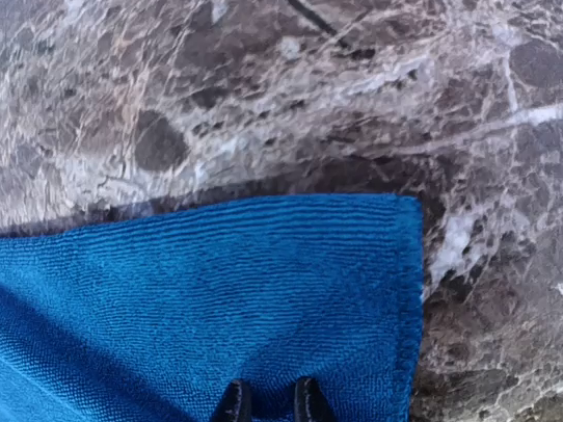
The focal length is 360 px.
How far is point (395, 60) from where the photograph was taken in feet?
0.235

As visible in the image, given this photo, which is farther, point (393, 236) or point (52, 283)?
point (52, 283)

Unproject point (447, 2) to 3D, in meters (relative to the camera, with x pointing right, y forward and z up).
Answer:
(0.038, 0.066, 0.047)

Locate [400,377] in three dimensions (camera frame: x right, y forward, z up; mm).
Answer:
(32, 85, -45)

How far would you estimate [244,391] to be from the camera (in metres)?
0.082

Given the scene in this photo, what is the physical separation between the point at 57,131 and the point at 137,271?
0.050m

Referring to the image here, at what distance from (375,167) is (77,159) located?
8.3cm

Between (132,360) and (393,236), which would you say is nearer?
(393,236)

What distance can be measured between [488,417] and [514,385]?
0.014 meters

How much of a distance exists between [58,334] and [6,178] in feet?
0.194

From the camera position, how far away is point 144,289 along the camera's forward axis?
0.093m

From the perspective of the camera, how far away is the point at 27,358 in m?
0.103

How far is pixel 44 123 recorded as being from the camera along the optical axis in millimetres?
92

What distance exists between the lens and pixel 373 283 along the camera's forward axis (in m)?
0.081

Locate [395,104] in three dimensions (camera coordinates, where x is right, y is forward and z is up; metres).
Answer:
(0.025, 0.074, 0.024)

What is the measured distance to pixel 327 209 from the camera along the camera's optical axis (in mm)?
78

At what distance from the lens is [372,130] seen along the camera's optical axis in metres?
0.076

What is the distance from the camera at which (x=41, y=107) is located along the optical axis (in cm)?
9.1

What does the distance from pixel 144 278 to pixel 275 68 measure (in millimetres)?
65

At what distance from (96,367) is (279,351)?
6.7 cm
